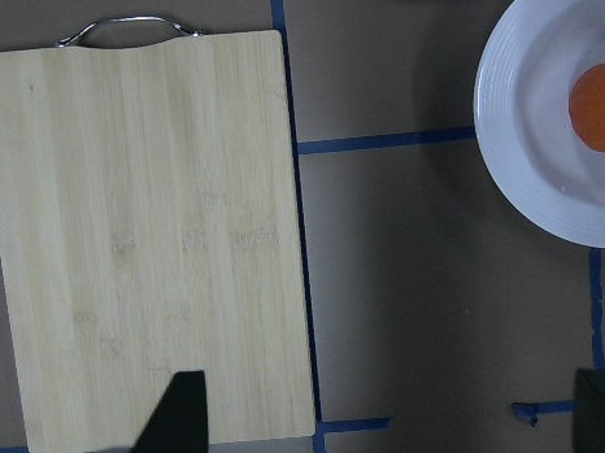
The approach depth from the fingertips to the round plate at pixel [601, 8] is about 31 centimeters.
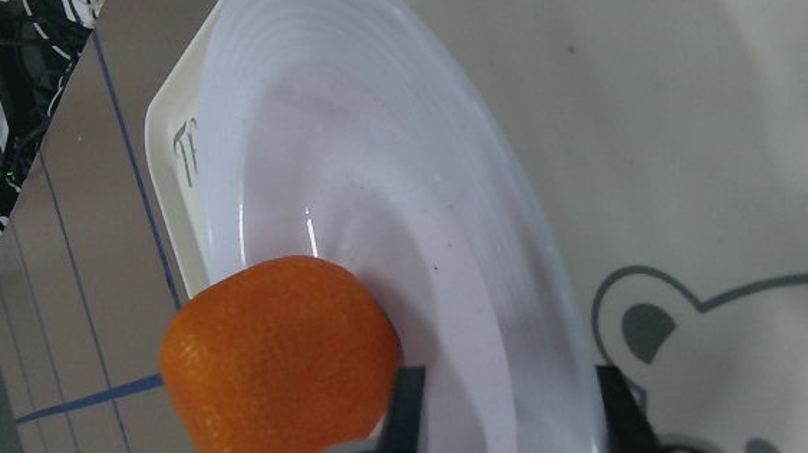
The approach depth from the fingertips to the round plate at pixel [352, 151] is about 5 centimeters.
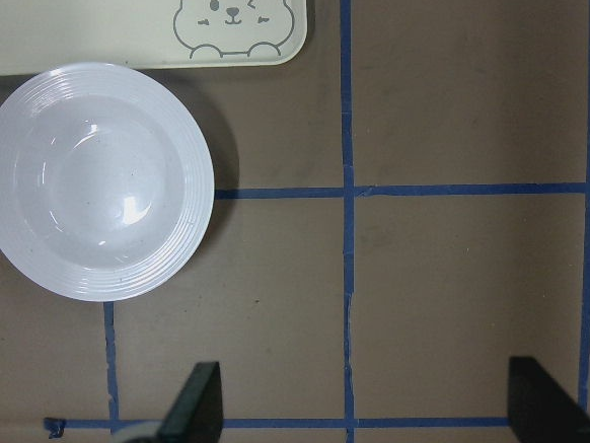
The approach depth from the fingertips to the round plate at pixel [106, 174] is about 31 centimeters.
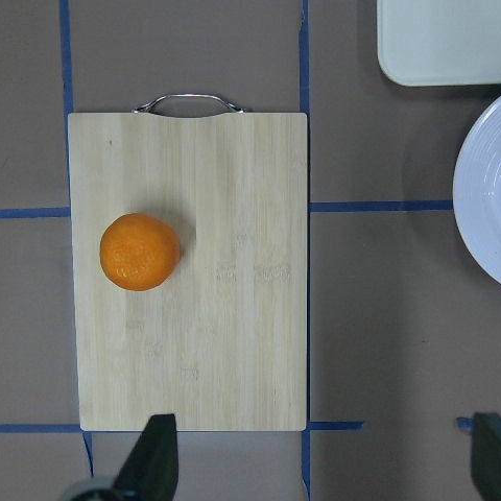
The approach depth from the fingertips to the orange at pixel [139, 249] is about 28 centimeters.
